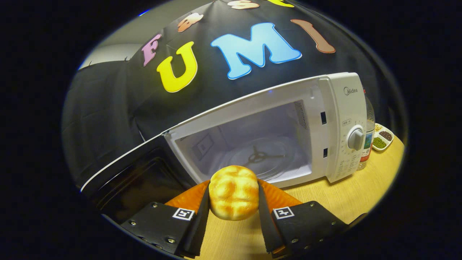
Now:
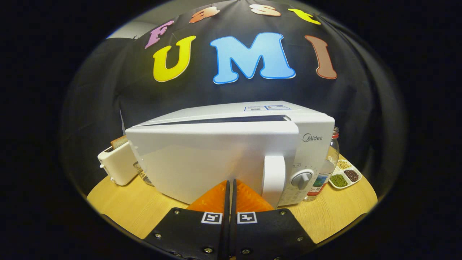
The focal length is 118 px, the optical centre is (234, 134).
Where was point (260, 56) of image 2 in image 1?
[264, 45]
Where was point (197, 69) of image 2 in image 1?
[207, 71]
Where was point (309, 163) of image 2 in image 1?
[357, 117]
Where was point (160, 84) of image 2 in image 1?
[175, 95]
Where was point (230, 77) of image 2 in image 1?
[244, 70]
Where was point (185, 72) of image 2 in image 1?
[197, 76]
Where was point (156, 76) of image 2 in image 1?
[168, 87]
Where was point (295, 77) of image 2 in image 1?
[302, 57]
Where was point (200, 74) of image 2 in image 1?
[212, 75]
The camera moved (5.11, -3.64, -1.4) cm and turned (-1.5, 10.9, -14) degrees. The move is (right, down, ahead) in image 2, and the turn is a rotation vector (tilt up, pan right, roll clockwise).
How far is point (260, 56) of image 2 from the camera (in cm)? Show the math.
In image 1: (264, 45)
Lens distortion: too large to triangulate
Depth by eye ≈ 37.6 cm
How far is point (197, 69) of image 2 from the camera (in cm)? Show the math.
In image 1: (207, 71)
Lens distortion: too large to triangulate
Depth by eye ≈ 45.8 cm
